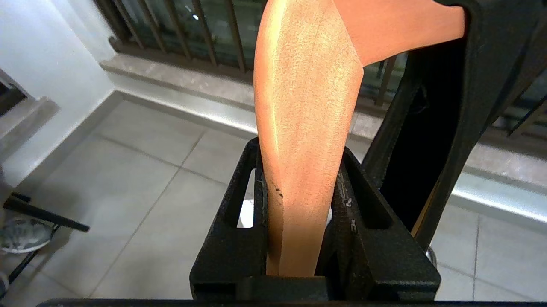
the spot at (213, 156) z-depth = 1.3 m.
the spot at (59, 133) camera range = 1.3 m.
the spot at (506, 261) distance from viewpoint = 0.9 m.
the spot at (58, 162) distance from lens = 1.3 m.
the spot at (169, 18) camera depth = 1.0 m.
